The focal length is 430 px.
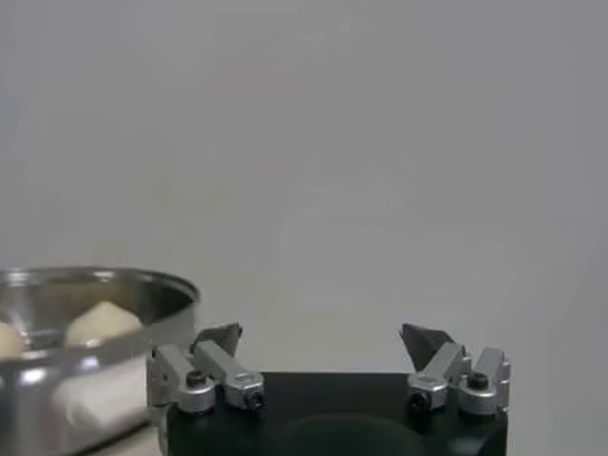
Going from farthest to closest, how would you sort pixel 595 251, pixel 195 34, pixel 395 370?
pixel 195 34 > pixel 395 370 > pixel 595 251

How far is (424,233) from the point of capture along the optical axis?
0.534 m

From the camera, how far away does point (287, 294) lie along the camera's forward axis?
613 millimetres

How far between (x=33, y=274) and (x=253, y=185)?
30.1 centimetres

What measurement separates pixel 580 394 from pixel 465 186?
26.5 centimetres

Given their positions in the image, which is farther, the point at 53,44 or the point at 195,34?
the point at 53,44

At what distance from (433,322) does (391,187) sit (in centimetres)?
17.8

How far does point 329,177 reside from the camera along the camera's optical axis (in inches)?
22.95

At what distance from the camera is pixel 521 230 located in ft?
1.603

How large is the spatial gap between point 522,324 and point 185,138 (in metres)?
0.539

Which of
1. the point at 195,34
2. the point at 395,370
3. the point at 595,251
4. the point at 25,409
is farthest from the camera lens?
the point at 195,34

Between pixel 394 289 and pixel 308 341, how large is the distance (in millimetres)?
145

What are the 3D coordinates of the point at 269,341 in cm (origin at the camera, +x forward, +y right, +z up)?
(62.7, -5.1, -16.6)

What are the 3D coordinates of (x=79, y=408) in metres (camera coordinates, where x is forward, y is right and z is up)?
(0.252, -0.135, -0.109)

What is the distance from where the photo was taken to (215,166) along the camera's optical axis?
0.654 meters

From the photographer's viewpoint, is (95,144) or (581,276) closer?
(581,276)

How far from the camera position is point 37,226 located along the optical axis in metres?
0.810

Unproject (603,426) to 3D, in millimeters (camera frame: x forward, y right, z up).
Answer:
(465, 331, -219)

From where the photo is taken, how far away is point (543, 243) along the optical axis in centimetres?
48.0

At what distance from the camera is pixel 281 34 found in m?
0.602

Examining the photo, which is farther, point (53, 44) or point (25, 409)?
point (53, 44)

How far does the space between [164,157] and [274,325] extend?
0.321 metres

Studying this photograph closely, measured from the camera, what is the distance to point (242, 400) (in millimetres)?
147
